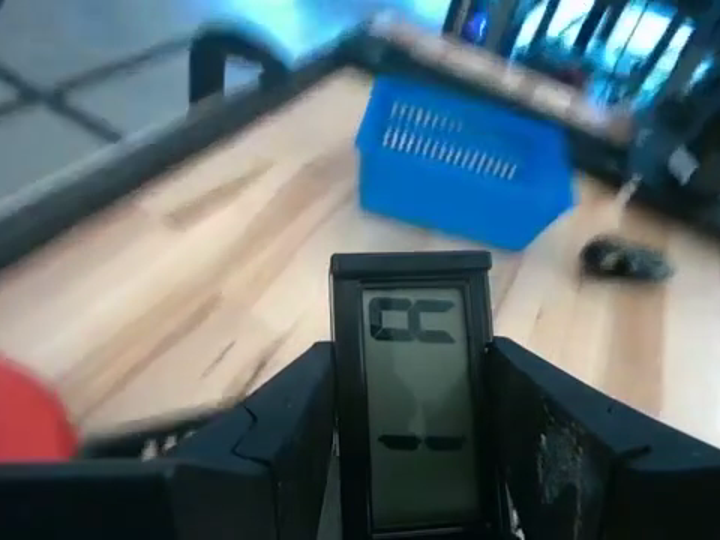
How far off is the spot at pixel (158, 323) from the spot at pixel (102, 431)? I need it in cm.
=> 6.2 centimetres
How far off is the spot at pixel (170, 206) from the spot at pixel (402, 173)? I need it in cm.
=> 15.7 centimetres
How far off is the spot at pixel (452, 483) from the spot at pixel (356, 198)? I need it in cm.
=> 29.2 centimetres
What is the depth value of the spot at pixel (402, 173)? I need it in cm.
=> 33.0 centimetres
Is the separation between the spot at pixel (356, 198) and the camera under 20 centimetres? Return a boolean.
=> false
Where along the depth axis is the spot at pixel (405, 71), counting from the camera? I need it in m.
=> 0.517 metres
